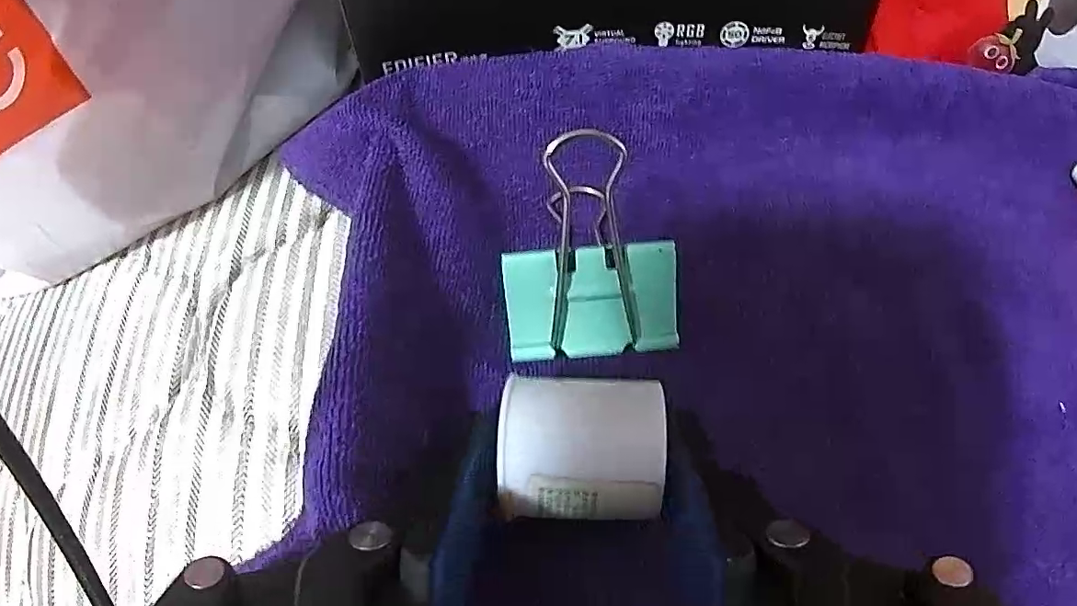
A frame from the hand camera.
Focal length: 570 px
Please report the distance between the lens and the purple cloth.
Estimated at 137 millimetres.

Could a parallel gripper set to 10 millimetres close around the clamped paper roll located at (583, 449)?
no

how far is the teal binder clip located at (603, 299) from the white shopping bag located at (164, 13) in real life
Looks like 145 millimetres.

Compare the depth of the clamped paper roll located at (583, 449) and the teal binder clip. Which is farther?
The more distant is the teal binder clip.

Report the depth value at the white shopping bag located at (164, 13).
Maybe 112 millimetres.

